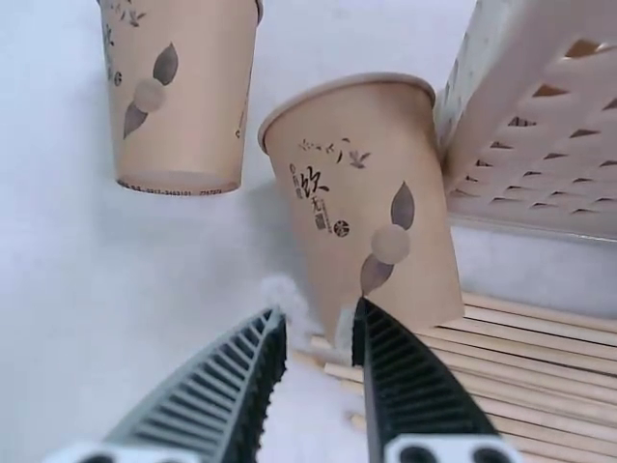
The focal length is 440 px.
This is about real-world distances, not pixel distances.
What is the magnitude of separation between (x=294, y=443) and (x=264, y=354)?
105 mm

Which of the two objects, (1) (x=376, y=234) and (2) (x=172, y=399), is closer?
(2) (x=172, y=399)

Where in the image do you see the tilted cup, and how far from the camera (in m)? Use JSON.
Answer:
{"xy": [366, 203], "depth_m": 0.143}

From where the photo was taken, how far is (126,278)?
21.8cm

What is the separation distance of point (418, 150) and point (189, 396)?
102 mm

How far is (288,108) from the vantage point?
0.149m

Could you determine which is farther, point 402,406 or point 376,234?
point 376,234

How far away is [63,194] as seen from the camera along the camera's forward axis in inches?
8.83

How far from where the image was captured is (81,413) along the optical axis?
21.1 cm

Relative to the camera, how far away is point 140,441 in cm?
8.5

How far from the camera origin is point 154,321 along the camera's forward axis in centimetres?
21.5

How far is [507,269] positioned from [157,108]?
0.167 metres

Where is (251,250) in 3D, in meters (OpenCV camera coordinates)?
(-0.028, 0.010, 0.218)

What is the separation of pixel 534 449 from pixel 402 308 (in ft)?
0.342

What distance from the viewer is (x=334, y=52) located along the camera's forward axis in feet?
0.750

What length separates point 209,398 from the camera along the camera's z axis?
96 millimetres

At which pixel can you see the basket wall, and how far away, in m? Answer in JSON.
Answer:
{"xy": [540, 127], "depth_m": 0.118}

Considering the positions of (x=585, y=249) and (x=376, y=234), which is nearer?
(x=376, y=234)

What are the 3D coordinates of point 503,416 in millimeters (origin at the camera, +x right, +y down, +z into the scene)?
(84, 79, 193)
